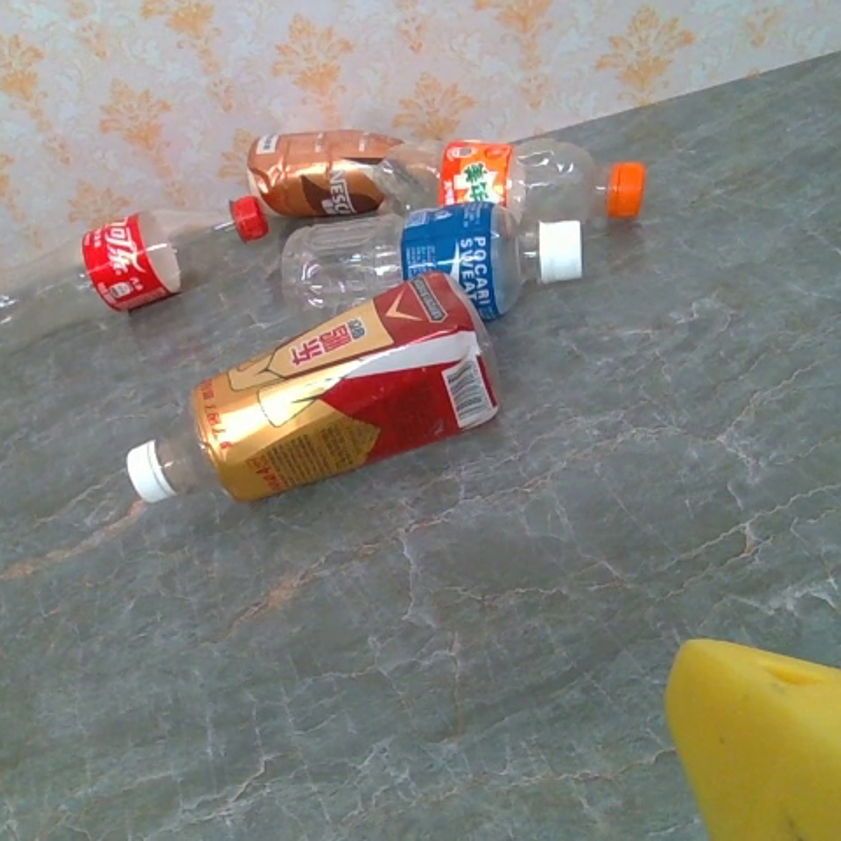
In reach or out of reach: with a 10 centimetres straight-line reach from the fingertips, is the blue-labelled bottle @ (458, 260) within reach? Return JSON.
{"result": false}
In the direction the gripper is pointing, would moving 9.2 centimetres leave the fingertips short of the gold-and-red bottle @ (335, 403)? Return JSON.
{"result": true}
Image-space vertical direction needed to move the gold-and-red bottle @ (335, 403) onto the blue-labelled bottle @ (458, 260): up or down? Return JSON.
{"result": "up"}
